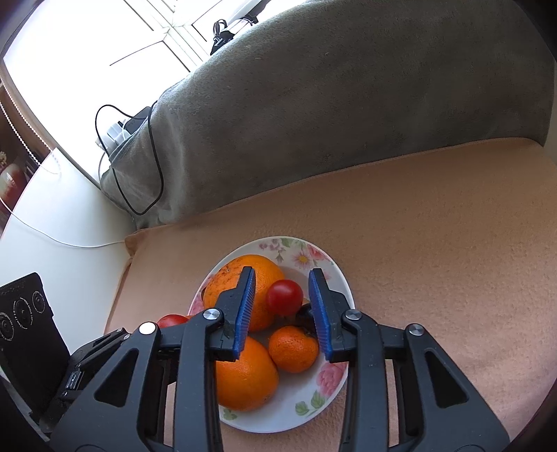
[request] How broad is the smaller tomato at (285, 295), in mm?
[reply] Approximately 23 mm.
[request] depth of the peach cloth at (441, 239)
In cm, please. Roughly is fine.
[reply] The camera is 14 cm from the peach cloth at (441, 239).
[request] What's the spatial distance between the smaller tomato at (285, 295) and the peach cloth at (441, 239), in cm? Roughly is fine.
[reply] My estimate is 13 cm.
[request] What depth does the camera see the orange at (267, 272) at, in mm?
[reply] It's roughly 161 mm from the lens.
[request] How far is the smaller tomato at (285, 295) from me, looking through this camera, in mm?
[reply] The smaller tomato at (285, 295) sits about 119 mm away.
